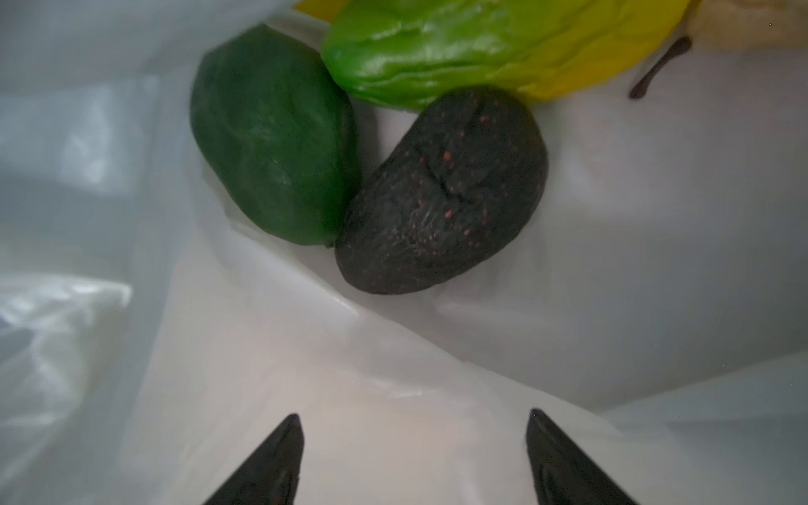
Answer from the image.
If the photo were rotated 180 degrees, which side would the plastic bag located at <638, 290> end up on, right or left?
left
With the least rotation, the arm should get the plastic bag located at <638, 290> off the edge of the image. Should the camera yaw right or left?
left
